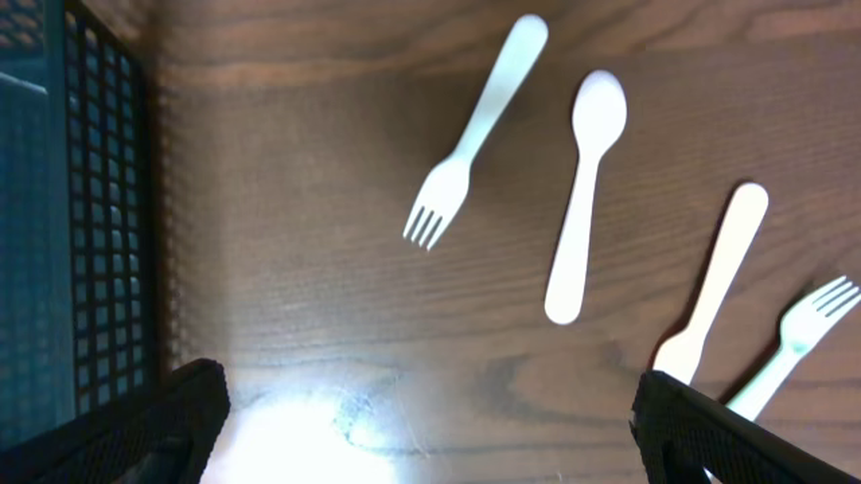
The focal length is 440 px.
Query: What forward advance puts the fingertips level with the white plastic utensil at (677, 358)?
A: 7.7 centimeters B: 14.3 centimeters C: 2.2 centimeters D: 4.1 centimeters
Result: B
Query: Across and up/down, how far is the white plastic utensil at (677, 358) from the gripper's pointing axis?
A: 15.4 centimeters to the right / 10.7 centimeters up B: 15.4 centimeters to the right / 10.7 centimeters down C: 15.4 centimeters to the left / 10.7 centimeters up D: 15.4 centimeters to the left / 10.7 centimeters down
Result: B
